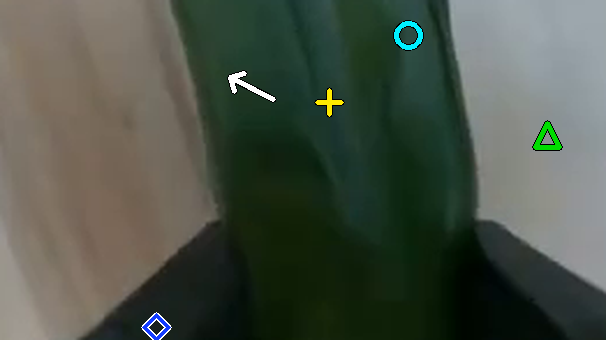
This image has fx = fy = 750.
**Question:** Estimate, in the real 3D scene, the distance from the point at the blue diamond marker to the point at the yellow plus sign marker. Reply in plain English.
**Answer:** Somewhere around 1.3 inches.

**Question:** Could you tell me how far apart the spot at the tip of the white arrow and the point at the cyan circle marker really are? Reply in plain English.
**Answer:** About 0.9 inches apart.

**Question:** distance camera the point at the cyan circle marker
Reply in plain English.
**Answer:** It's 3.6 inches away.

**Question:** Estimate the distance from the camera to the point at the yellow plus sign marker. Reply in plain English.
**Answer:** That's 3.6 inches.

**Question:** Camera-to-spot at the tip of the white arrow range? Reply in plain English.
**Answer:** 3.7 inches, roughly.

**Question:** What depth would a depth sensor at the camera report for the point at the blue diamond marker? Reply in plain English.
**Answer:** It's 2.8 inches away.

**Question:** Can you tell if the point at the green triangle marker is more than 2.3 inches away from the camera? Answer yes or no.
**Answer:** Yes.

